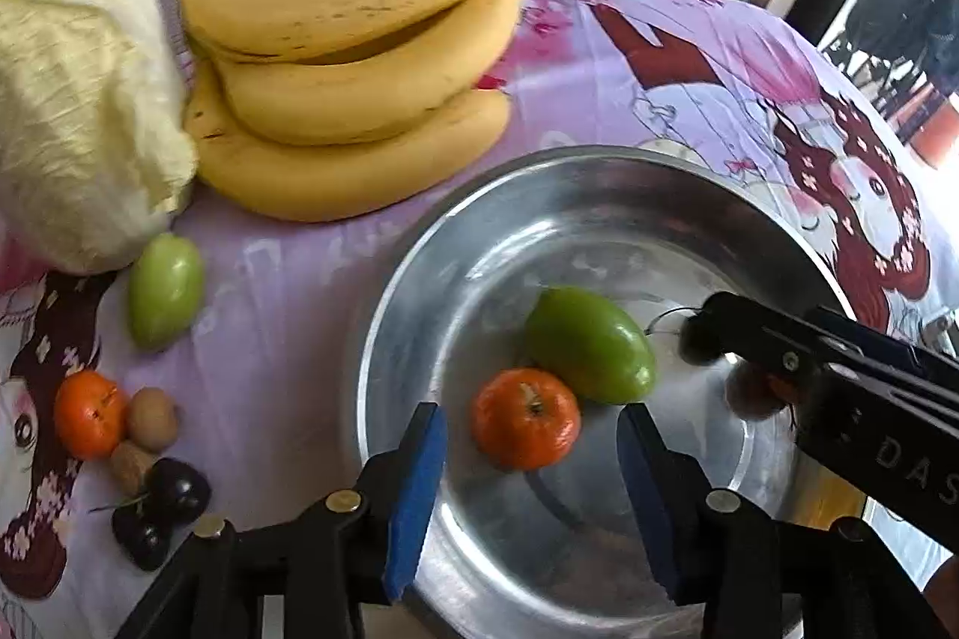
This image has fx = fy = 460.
Q: To grasp the green fruit seen at <582, 338>, what opening width is needed, in cm?
A: About 3.4 centimetres
Q: Quick question, how long is the green fruit seen at <582, 338>, in cm?
A: About 5.5 centimetres
